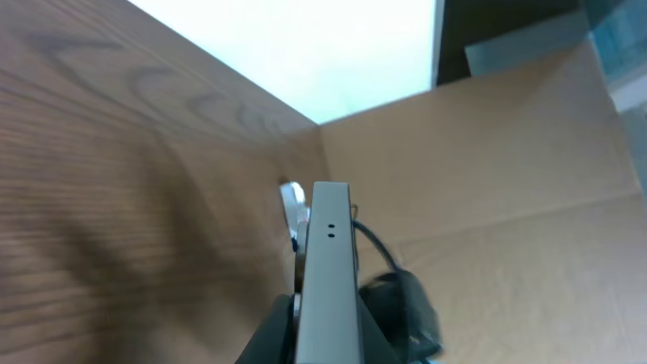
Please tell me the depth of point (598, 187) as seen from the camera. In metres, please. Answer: Estimated at 0.902 m.
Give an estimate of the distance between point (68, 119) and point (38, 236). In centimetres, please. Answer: Just about 10.4 cm.
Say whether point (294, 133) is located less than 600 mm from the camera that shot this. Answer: Nope.
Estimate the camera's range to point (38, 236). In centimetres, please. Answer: Somewhere near 25.4 cm.
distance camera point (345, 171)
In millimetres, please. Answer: Its depth is about 1128 mm.
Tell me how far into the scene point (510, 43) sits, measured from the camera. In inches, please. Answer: Maybe 38.9 in.
